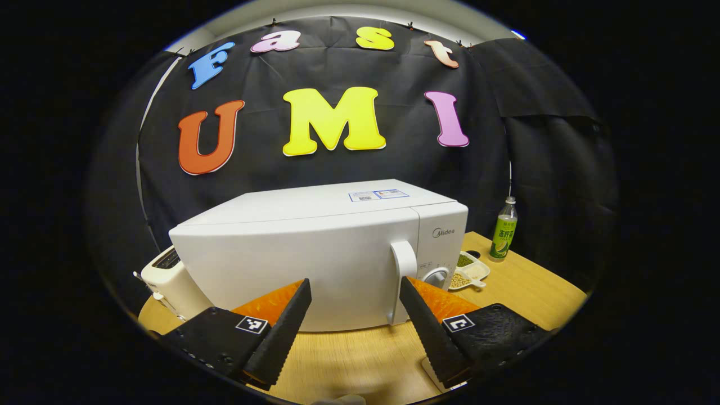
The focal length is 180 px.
how far apart the surface at (x=478, y=227) and the surface at (x=431, y=162)
In centimeters, please. Round it. Format: JSON -> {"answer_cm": 41}
Which one is closer up, the surface at (x=495, y=163) or the surface at (x=259, y=182)? Format: JSON -> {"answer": "surface at (x=259, y=182)"}
What's the z-distance of the surface at (x=478, y=227) from the camera? In centimeters, please. Round it. Format: JSON -> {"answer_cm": 68}
Quick one: depth of the surface at (x=431, y=304)? In centimeters, please. Round it. Format: JSON -> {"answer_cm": 9}
camera to the surface at (x=431, y=162) distance pls
In centimeters, please. Round it. Format: JSON -> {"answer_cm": 63}
Which is nearer in depth, the surface at (x=297, y=325) or the surface at (x=463, y=314)? Format: JSON -> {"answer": "surface at (x=463, y=314)"}
